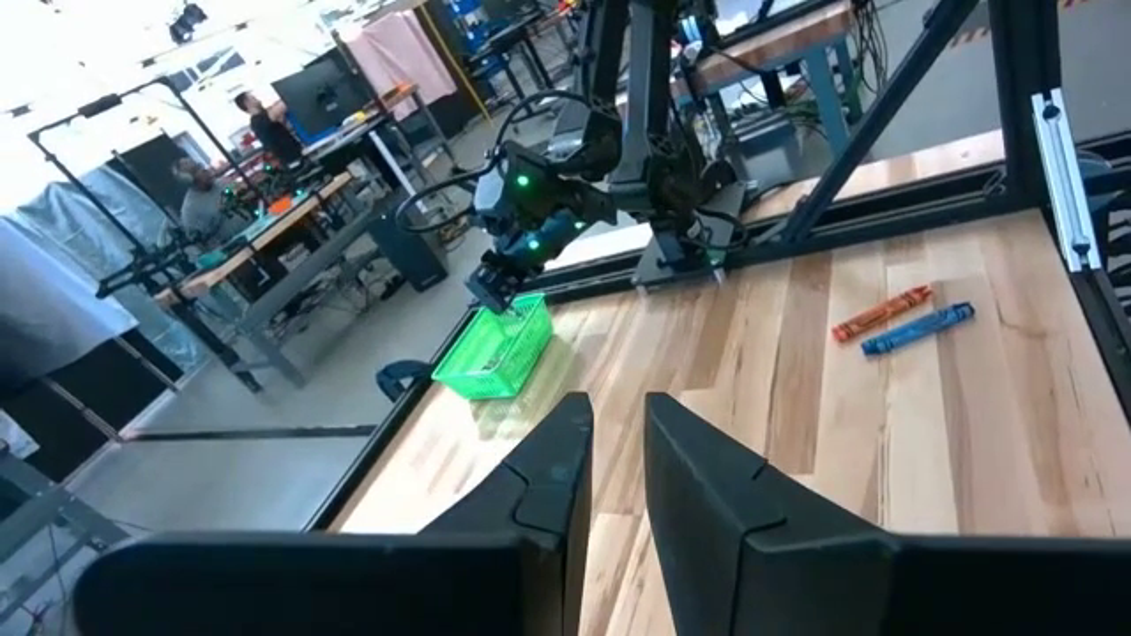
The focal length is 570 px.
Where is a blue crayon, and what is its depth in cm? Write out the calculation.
Position in the image: (948, 317)
Edge pixels: (865, 351), (971, 307)
Span in pixels = √((971 − 865)² + (351 − 307)²) = 115 px
Actual span ≈ 9.1 cm
Distance from the camera = focal length × actual span ÷ span in pixels = 570 × 9.1 ÷ 115 = 45.1 cm
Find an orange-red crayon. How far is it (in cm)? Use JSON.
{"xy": [916, 294], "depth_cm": 51.9}
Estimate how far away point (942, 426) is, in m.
0.410
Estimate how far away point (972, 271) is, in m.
0.514
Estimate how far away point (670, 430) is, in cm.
8.6
